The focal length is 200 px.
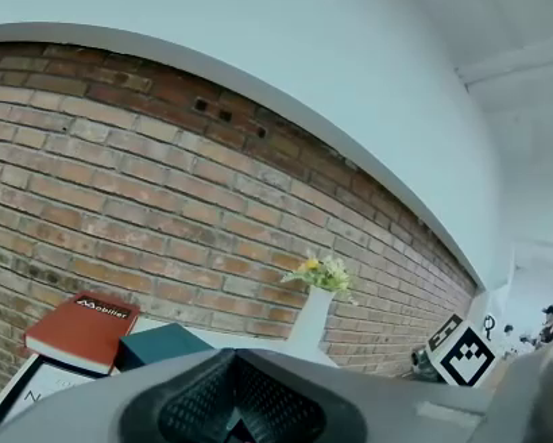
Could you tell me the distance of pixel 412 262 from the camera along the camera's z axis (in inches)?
41.41

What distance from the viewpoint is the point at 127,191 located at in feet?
1.433

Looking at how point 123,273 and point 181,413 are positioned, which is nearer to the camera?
point 181,413

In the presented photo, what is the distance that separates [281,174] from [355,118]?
0.942ft

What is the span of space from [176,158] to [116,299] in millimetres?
419

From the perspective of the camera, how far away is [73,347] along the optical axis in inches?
7.47

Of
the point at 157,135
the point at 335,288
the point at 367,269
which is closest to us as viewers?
the point at 157,135

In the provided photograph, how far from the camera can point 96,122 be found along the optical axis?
15.42 inches

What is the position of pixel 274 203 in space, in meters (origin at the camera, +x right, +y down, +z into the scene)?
(-0.005, -0.056, 0.638)

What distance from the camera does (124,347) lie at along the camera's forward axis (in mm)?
238

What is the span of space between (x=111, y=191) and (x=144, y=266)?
22.2cm

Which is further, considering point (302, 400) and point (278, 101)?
point (278, 101)

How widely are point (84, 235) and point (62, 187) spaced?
5.78 inches

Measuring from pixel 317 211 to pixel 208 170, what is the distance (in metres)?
0.385

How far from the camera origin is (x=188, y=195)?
1.688ft

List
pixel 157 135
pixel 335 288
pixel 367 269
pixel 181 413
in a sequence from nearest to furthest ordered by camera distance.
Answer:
pixel 181 413, pixel 157 135, pixel 335 288, pixel 367 269

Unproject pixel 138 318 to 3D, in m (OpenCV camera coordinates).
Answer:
(-0.372, 0.262, 0.431)

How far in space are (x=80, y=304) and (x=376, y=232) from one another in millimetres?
1059

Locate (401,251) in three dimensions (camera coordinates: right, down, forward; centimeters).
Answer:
(63.2, 13.5, 98.6)

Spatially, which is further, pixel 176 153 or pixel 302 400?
pixel 176 153

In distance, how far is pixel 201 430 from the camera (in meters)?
0.051

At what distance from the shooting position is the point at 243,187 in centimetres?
59.0

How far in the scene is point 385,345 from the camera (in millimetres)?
1003
